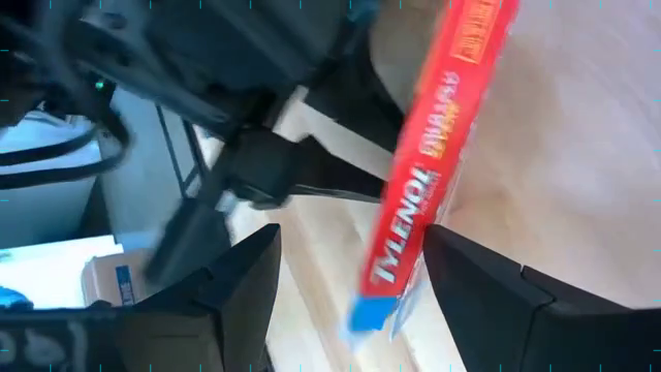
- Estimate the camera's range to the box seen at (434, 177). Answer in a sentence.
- The estimated depth of the box seen at (434, 177) from the camera is 0.103 metres.
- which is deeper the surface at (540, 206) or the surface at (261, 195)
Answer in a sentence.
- Seen from the camera, of the surface at (540, 206) and the surface at (261, 195) the further one is the surface at (540, 206).
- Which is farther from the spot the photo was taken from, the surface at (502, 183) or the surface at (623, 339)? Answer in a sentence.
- Of the surface at (502, 183) and the surface at (623, 339), the one with the larger depth is the surface at (502, 183).
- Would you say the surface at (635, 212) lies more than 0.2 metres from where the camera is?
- No
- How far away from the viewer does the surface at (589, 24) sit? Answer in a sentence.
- From the viewpoint of this photo, the surface at (589, 24) is 0.130 metres away.
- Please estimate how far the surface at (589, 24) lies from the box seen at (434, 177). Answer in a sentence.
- A string stretched from the surface at (589, 24) to the box seen at (434, 177) would measure 0.096 metres.
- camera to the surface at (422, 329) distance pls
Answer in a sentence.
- The z-distance from the camera to the surface at (422, 329) is 0.185 metres.
